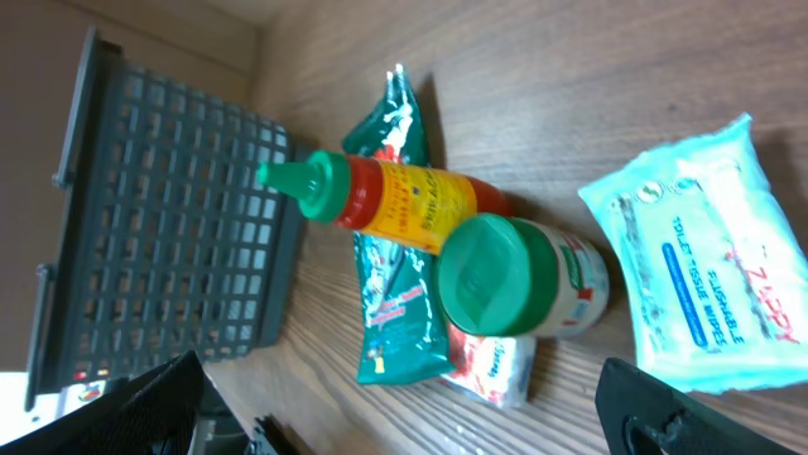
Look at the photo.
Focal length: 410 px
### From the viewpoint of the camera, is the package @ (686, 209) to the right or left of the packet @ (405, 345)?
right

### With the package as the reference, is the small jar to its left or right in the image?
left

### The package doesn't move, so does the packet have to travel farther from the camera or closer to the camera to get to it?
closer

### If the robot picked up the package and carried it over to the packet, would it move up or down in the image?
down

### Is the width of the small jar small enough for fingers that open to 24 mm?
no

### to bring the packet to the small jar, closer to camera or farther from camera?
closer

